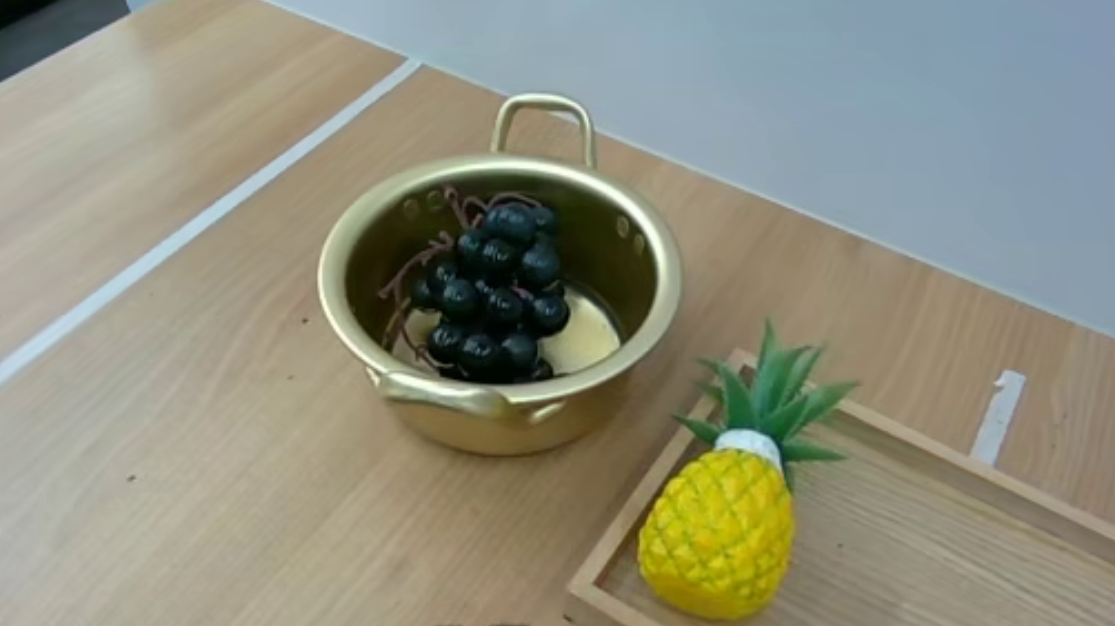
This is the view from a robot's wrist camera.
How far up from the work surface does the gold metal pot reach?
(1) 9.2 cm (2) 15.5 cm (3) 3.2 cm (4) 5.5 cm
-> 1
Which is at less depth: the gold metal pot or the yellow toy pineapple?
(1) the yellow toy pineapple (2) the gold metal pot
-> 1
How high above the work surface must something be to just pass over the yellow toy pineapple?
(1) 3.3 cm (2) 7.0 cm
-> 2
